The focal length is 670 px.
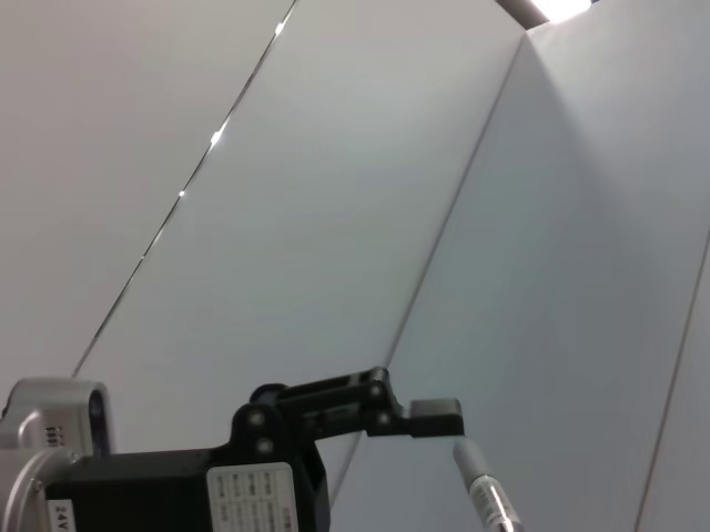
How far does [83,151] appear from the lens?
0.758m

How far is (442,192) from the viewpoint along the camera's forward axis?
3.334 feet

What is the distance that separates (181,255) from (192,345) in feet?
0.354

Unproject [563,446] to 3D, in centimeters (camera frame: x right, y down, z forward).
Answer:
(19.8, 17.7, 66.8)

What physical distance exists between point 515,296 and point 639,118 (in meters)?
0.270

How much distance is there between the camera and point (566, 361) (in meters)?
0.721

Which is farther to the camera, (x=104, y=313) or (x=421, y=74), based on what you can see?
(x=421, y=74)

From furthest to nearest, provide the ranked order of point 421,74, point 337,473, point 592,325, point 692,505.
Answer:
point 421,74
point 337,473
point 592,325
point 692,505

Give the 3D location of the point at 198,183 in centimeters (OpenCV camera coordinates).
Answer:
(-20.2, -10.4, 82.6)

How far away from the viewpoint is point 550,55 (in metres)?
1.060

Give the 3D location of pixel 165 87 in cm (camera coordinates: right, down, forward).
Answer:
(-23.7, -21.8, 81.6)

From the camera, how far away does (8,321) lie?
2.283 ft

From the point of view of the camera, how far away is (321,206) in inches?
35.71

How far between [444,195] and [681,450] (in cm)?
53.2

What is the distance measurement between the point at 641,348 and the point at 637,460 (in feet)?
0.372

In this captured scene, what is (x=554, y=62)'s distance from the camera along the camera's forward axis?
1.043 m

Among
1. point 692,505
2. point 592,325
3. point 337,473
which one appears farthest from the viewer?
point 337,473

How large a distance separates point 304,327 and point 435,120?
1.259 ft

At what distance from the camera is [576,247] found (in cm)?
79.8

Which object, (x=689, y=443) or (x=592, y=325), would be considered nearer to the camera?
(x=689, y=443)

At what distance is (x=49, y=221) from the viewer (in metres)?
0.730

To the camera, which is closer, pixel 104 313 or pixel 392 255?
pixel 104 313

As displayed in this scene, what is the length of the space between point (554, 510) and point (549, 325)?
0.210 m
